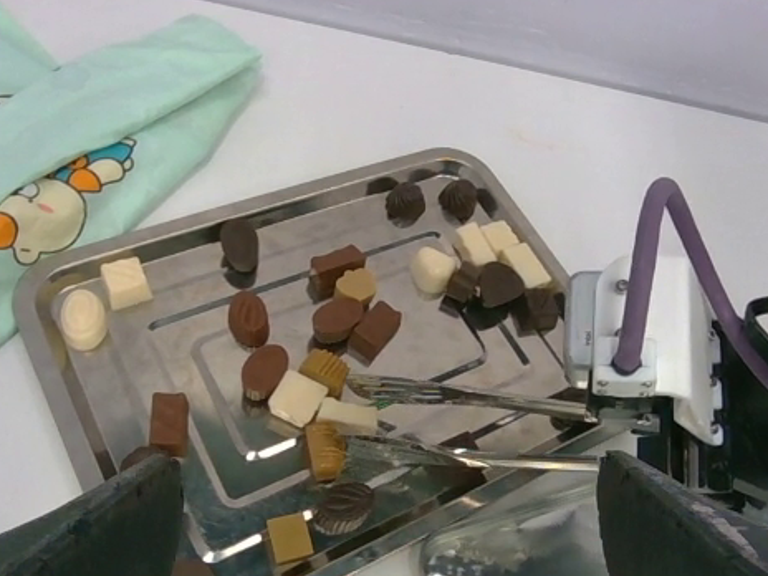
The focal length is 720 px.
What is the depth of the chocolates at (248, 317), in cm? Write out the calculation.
Actual size ≈ 3.6 cm
Opposite edges: (248, 292), (248, 348)
Size in the image = 348 - 292 = 56 px
Distance from the camera = focal length * actual size / size in the image = 720 * 3.6 / 56 = 46.3 cm
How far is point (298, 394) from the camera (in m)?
0.42
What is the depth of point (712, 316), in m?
0.29
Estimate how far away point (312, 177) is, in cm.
52.4
